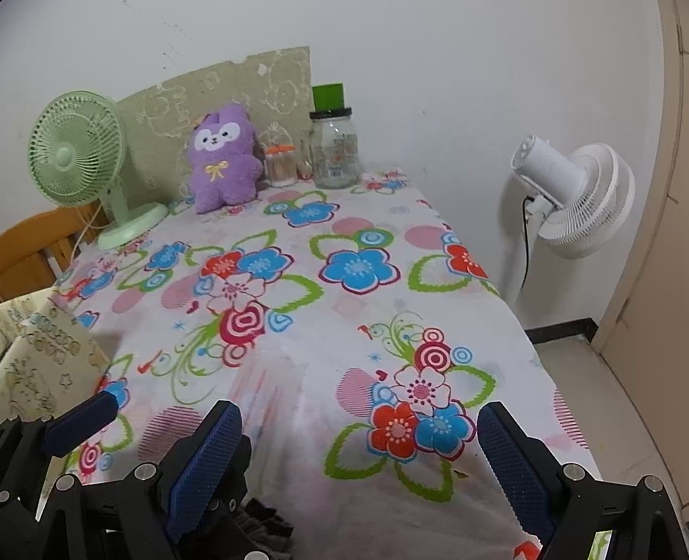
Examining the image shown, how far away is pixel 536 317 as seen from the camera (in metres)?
1.000

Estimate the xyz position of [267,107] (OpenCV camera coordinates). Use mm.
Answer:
(-159, -358, 574)

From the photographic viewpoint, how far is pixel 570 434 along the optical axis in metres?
0.148

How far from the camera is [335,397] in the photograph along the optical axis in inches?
7.84

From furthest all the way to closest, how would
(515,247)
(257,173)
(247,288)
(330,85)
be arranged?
1. (515,247)
2. (257,173)
3. (330,85)
4. (247,288)

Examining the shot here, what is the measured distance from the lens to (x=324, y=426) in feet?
0.596

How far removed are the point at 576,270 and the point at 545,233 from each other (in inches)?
18.22

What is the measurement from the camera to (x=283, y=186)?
1.918 ft

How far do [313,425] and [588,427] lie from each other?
3.637ft

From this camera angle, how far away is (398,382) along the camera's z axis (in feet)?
0.672

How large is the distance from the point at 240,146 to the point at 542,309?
41.68 inches

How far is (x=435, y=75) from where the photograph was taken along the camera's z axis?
55.4 cm

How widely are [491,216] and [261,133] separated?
58.7 centimetres

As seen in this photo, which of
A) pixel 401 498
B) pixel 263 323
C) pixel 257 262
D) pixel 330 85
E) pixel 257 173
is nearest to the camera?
pixel 401 498

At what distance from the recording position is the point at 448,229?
0.388 m

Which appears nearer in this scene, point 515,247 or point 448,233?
point 448,233

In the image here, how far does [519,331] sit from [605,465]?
97.6 cm

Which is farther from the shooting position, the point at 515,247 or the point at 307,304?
the point at 515,247

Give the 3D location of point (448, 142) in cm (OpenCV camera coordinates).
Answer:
(22.7, -31.4, 64.4)

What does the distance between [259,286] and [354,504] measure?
0.231 meters

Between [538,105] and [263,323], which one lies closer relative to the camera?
[263,323]

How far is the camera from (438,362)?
8.46 inches

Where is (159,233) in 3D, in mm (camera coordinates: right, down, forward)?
(-329, -92, 497)
